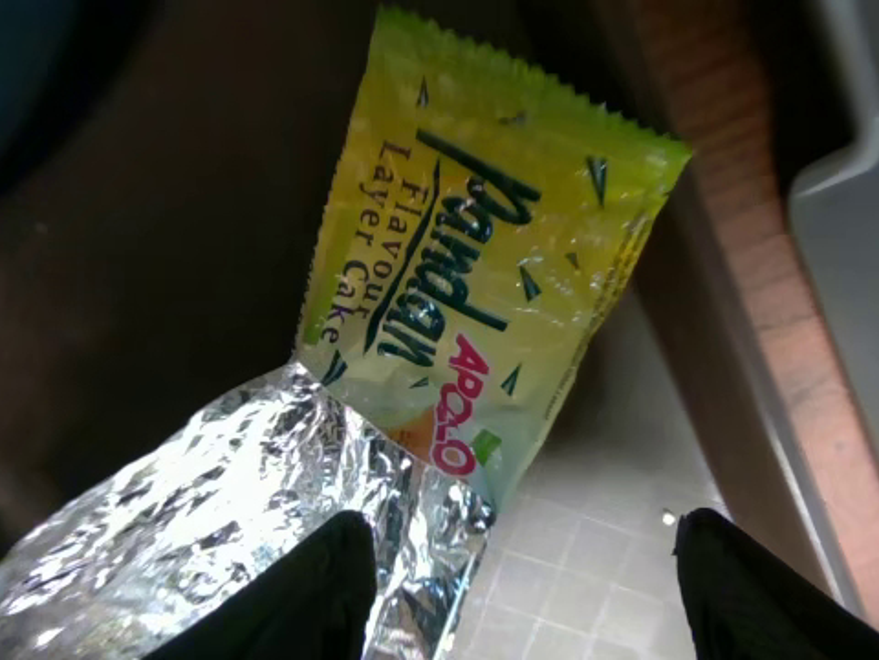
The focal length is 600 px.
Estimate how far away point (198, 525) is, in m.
0.109
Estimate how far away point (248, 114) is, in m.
0.115
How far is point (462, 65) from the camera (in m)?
0.088
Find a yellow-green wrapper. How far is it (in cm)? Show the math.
Position in the image: (502, 184)
Endpoints: (366, 416), (541, 71)
Apparent size = √((541 − 366)² + (416 − 71)²) = 387 px
Real size ≈ 6.4 cm
Distance = focal length × real size ÷ apparent size = 600 × 6.4 ÷ 387 = 9.9 cm
